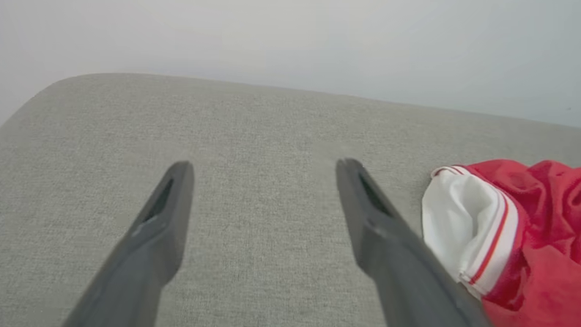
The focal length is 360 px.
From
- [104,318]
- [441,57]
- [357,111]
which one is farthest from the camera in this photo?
[441,57]

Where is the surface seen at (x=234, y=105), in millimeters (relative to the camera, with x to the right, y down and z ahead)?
(-67, -69, 421)

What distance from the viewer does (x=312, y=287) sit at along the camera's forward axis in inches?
10.43

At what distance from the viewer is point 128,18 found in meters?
0.506

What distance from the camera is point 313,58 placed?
0.576 metres

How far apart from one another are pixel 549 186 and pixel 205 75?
0.478 m

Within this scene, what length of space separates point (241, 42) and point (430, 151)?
32.6 centimetres

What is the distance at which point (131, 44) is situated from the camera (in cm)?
53.4

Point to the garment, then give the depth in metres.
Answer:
(563, 259), 0.226 metres

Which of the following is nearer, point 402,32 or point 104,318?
point 104,318

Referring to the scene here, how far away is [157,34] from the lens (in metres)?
0.527

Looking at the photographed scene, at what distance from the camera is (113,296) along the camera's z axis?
0.215 ft

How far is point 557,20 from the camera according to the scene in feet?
1.853

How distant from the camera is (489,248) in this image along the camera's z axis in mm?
268

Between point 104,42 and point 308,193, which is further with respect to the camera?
point 104,42

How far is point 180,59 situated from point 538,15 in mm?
572

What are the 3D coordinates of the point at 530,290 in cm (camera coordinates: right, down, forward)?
(14.1, 7.4, 22.9)

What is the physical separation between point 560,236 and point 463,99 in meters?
0.448
